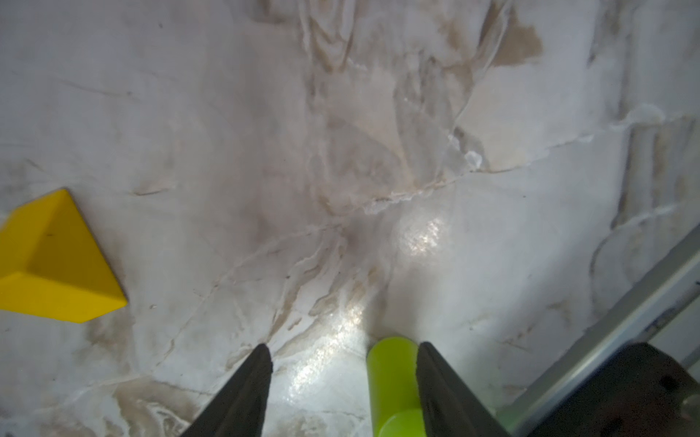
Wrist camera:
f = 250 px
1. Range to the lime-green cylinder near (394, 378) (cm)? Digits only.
10.5
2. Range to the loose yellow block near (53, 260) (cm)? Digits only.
9.8
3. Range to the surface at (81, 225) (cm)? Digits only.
11.3
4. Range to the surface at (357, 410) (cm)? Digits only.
13.5
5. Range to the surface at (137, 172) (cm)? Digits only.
11.2
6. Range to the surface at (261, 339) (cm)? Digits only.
12.7
